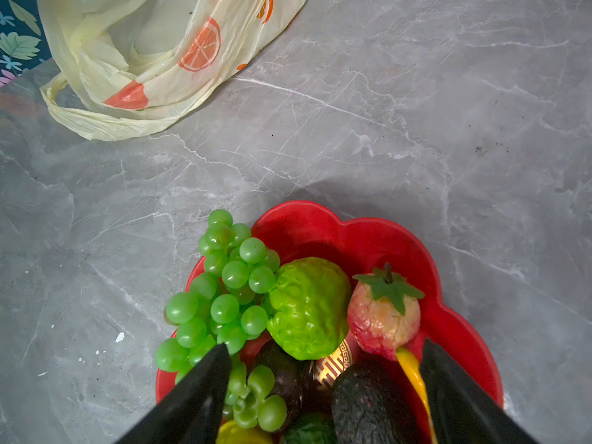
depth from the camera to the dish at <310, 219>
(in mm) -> Approx. 213mm.
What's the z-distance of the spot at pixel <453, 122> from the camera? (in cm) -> Approx. 21.9cm.
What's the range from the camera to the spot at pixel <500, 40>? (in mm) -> Approx. 218mm.
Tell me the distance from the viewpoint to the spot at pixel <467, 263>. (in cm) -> Approx. 19.5cm.
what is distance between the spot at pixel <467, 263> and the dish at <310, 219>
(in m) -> Approx. 0.136m.
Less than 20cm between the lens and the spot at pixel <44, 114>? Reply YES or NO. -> NO.
